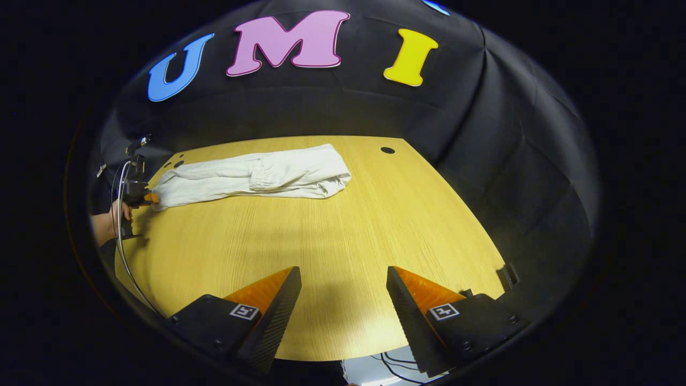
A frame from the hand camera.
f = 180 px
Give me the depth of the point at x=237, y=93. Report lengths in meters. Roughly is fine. Somewhere near 0.38 m.
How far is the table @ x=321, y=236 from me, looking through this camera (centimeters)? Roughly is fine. About 32 cm from the camera.
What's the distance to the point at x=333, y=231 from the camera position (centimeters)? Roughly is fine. 33 cm, roughly.
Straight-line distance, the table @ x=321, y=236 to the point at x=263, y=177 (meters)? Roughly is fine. That's roughly 0.22 m.
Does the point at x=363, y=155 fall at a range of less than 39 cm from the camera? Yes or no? No.
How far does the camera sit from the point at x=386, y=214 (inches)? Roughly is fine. 15 in, roughly.
